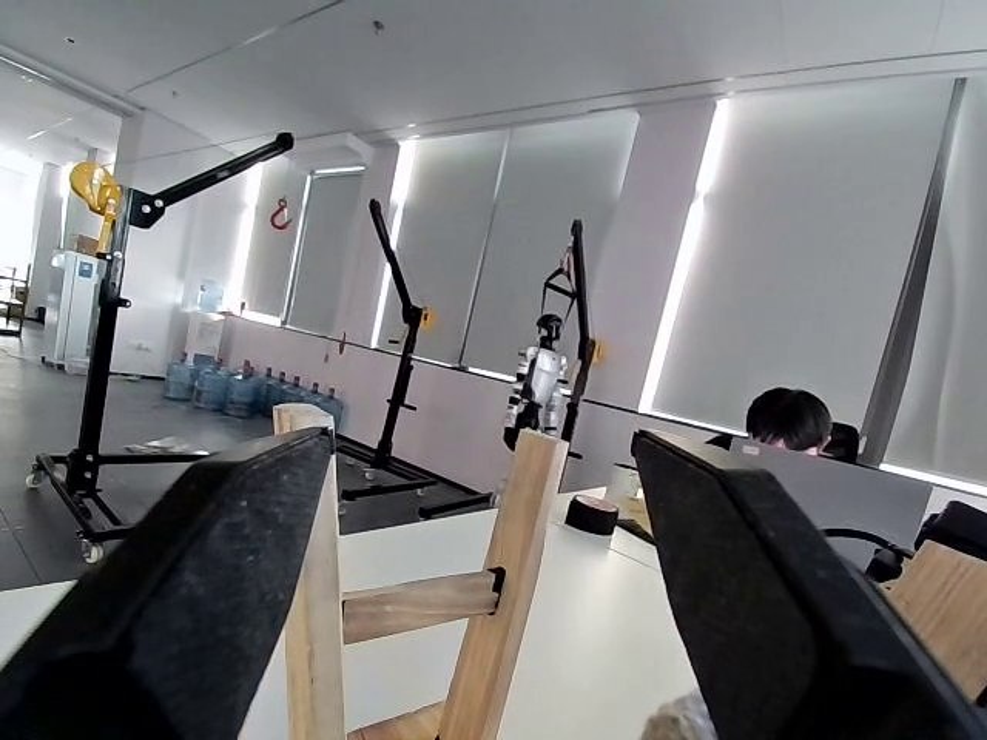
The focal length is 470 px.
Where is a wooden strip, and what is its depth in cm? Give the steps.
Location: (417, 605)
Endpoints: (414, 582), (422, 626)
Span in pixels = √((422 - 414)² + (626 - 582)²) = 45 px
Actual span ≈ 2.2 cm
Distance from the camera = focal length × actual span / span in pixels = 470 × 2.2 / 45 = 23.0 cm
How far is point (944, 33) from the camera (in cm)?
167.8
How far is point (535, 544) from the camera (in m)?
0.251
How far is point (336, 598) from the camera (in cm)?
17.8
